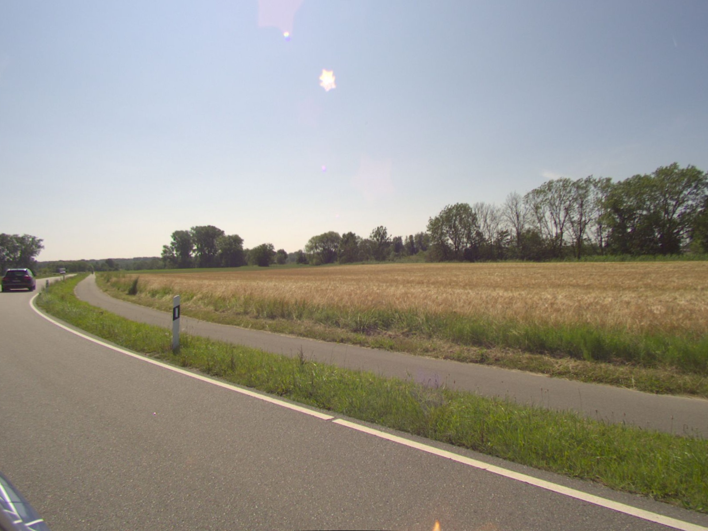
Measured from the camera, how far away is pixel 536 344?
8.33 meters

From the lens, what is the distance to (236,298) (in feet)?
57.4

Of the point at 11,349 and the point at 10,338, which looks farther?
the point at 10,338

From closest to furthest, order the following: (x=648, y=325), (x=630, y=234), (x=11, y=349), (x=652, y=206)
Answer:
(x=648, y=325), (x=11, y=349), (x=652, y=206), (x=630, y=234)

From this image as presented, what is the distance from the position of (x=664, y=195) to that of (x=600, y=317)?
223 ft

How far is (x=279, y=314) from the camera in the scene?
1373cm

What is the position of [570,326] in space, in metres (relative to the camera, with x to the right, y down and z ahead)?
(3.95, 1.08, 8.13)

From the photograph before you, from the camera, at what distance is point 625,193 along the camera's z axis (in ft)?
223

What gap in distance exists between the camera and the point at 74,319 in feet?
46.5

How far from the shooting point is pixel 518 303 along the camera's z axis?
11.8 metres

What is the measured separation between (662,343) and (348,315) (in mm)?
7509

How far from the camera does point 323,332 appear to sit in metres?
11.4

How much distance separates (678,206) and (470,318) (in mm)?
70767

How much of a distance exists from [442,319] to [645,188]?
72117 millimetres

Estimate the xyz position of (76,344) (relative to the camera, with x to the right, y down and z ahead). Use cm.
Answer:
(-601, 166, 948)

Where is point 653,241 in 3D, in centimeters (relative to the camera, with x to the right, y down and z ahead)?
(4551, -346, 6762)

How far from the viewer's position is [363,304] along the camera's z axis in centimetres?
1327

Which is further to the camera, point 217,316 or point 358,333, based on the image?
point 217,316

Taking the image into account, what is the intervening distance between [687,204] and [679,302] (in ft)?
235

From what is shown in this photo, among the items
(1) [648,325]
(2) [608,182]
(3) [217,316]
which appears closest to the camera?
(1) [648,325]

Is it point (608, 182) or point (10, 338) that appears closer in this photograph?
point (10, 338)

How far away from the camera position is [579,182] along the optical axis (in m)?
79.1

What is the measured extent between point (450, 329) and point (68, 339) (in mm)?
8775
